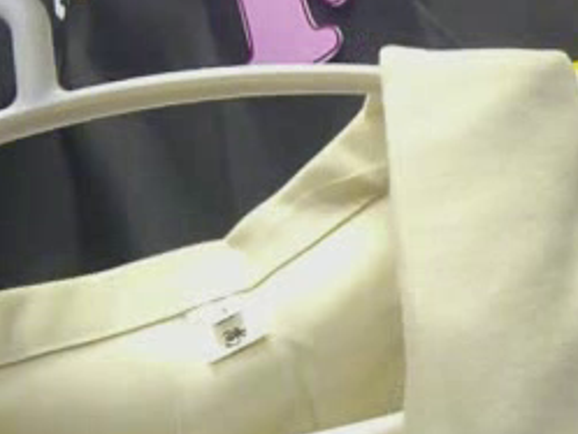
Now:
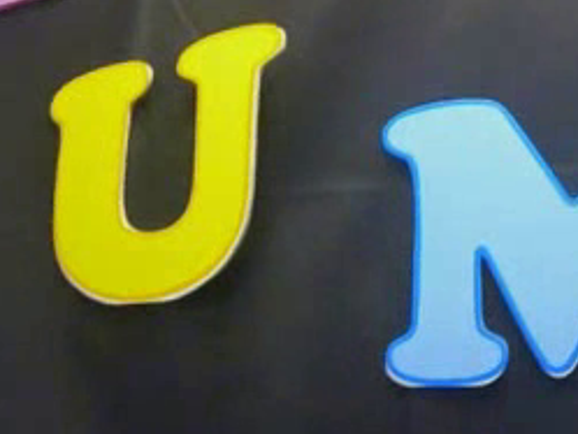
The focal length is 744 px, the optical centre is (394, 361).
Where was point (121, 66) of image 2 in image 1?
hidden
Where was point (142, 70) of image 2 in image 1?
hidden
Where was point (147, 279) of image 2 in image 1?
hidden
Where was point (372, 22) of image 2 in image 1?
out of view
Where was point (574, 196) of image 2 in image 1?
out of view
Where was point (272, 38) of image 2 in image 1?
out of view
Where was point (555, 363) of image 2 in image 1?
out of view
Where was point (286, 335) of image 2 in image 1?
out of view
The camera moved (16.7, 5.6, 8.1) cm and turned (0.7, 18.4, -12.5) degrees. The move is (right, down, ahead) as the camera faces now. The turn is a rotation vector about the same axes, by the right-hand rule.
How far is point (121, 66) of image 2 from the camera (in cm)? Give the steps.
Same point in image 1: hidden, so can't triangulate
Estimated depth ~ 73.8 cm
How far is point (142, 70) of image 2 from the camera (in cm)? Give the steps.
Same point in image 1: hidden, so can't triangulate
Estimated depth ~ 73.2 cm
